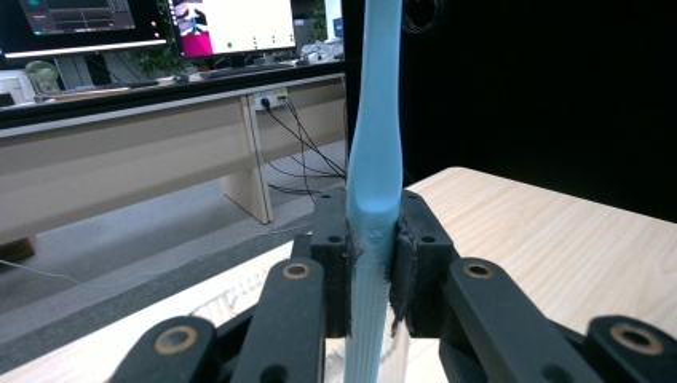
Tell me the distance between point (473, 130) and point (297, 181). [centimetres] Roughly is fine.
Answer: I get 116 cm.
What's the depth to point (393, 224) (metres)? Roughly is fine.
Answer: It's about 0.09 m away.
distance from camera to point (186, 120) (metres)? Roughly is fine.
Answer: I'd estimate 1.45 m.
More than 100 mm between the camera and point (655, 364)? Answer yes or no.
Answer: No.
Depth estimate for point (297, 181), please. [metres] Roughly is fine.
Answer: The depth is 2.11 m.
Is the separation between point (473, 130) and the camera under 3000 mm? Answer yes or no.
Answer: Yes.
